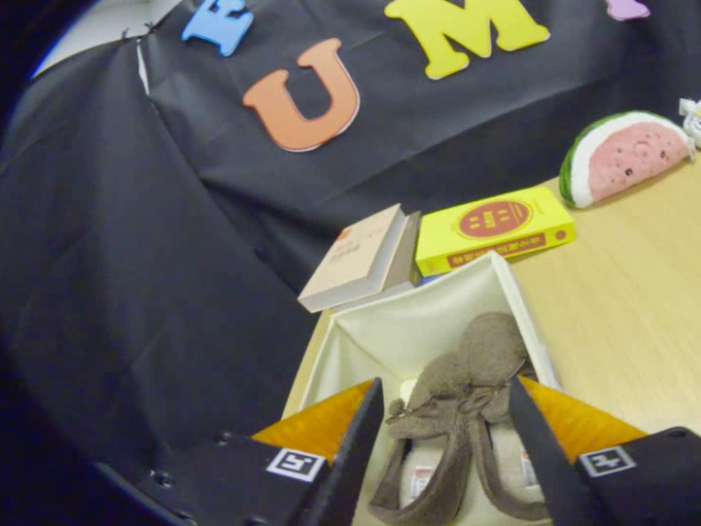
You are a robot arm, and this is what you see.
Query: From the watermelon-slice plush at 625,157, how far is the open white storage box at 416,332? [meters] Number only.
Result: 0.493
Query: Between the yellow book at 494,228 and the open white storage box at 416,332, what's closest to the camera?
Result: open white storage box
Query: Tell me how far into the scene the spot at 583,52 sits, measured from the camera. [meters] Number only.
Result: 0.455
Query: i need the depth for the watermelon-slice plush at 625,157
[meters] Number only.
Result: 0.353
Query: the beige book at 360,259 further than 0.2 meters from cam
Result: yes
Query: How far does the beige book at 360,259 sit from the yellow book at 494,228? [meters] Number only.
Result: 0.248
